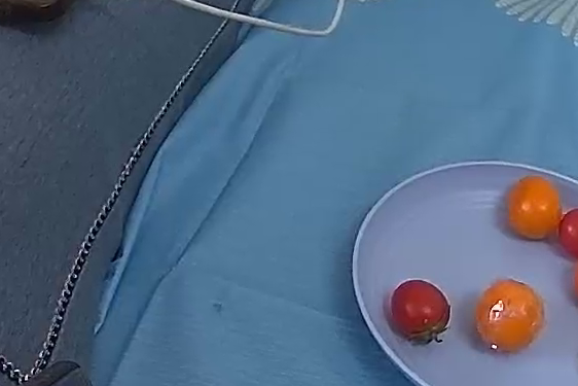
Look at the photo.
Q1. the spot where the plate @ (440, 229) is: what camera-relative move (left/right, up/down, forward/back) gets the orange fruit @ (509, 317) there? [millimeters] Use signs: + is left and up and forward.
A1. [28, 42, 75]

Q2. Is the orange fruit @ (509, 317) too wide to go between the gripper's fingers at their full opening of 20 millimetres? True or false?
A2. True

